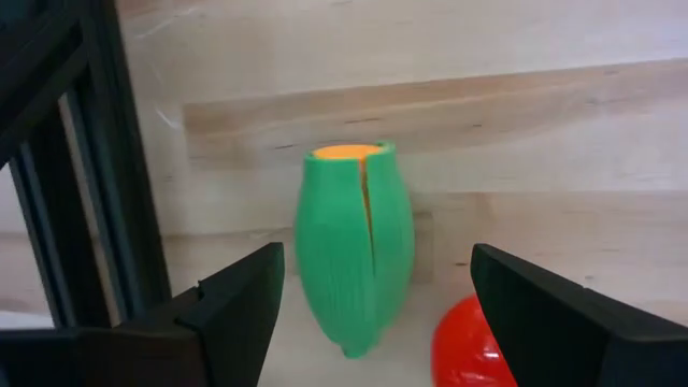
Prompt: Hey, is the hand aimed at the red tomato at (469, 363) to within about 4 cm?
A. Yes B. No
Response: B

